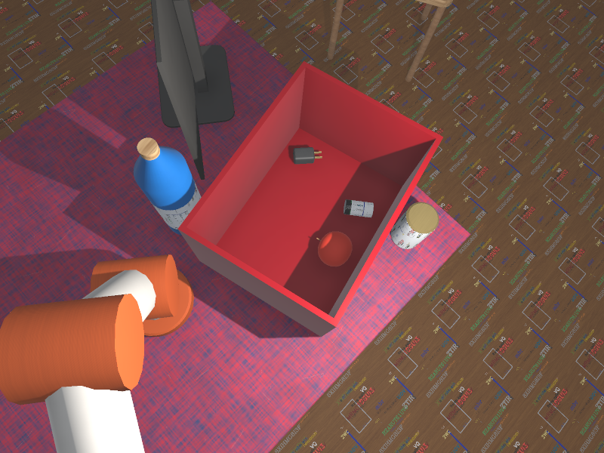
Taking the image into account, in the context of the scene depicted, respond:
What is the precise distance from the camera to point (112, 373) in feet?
1.45

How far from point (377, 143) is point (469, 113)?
126.9 centimetres

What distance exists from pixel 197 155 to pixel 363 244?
39.7 centimetres

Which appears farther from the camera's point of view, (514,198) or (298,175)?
(514,198)

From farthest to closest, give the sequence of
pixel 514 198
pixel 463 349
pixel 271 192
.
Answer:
1. pixel 514 198
2. pixel 463 349
3. pixel 271 192

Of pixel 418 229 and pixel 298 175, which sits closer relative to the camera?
pixel 418 229

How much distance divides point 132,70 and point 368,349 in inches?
47.38

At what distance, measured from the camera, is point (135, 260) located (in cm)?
72.3

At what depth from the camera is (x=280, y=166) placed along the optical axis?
98.4 cm

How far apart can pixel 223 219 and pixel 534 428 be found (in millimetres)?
1423

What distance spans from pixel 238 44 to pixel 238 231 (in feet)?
1.65

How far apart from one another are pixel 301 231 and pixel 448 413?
3.417ft

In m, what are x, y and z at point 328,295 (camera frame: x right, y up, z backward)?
(0.056, -0.145, -0.896)

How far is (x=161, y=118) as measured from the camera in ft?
3.27

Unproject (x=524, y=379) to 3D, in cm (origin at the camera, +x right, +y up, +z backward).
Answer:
(83.1, -57.2, -159.6)

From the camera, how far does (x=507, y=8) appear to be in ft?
7.11

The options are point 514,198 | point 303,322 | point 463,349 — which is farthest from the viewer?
point 514,198

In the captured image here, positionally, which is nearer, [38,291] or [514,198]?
[38,291]

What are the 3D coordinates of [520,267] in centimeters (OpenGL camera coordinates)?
(88.8, -16.7, -173.4)

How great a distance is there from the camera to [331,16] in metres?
2.08

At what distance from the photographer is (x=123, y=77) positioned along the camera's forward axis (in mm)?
1035

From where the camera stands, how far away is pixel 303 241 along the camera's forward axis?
0.93 m

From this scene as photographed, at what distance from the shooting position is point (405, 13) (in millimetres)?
2116
